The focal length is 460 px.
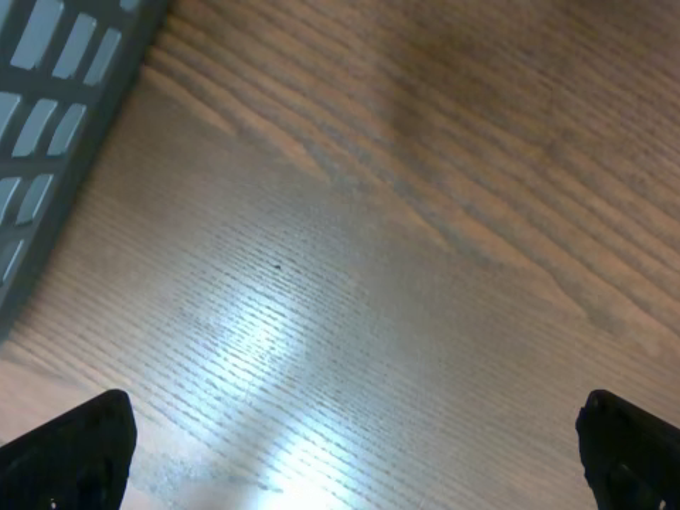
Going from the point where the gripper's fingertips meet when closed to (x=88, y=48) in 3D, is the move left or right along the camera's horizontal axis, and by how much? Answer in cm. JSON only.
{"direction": "left", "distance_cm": 10.4}

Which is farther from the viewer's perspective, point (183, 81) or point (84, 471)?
point (183, 81)

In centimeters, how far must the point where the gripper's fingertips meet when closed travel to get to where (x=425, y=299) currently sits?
17.0

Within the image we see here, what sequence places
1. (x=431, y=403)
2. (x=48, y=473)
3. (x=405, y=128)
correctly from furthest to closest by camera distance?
(x=431, y=403) → (x=405, y=128) → (x=48, y=473)

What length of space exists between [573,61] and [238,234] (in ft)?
0.658

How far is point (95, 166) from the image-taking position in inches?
10.39

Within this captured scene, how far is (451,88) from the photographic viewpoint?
0.240 metres

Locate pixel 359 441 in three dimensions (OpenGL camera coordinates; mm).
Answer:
(12, -112, -276)

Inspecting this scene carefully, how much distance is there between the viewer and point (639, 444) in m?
0.074

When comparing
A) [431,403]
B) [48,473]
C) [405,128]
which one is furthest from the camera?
[431,403]

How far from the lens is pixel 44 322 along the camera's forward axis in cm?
28.2

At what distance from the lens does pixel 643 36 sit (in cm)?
22.8

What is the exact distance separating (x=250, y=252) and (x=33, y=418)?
0.592 feet

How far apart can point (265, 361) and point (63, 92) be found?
0.555 feet

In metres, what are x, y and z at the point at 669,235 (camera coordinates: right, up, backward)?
(0.178, 0.010, -0.241)

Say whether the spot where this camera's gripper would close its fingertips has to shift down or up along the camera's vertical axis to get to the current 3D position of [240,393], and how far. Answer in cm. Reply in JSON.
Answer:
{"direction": "down", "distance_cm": 4.9}

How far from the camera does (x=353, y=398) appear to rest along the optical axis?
272 millimetres

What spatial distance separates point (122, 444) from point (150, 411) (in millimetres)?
214

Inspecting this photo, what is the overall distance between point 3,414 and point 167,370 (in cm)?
11.6

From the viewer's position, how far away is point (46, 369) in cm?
28.8

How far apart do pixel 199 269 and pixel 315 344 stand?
0.263 ft

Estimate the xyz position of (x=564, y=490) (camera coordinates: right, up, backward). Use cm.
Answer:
(13.5, -14.1, -26.9)

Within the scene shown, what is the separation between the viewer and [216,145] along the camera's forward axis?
0.256 metres

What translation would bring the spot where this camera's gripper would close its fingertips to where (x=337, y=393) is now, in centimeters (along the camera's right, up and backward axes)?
(-0.3, -4.8, -17.7)

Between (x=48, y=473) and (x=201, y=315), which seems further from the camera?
(x=201, y=315)

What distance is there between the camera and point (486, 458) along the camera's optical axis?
270 millimetres
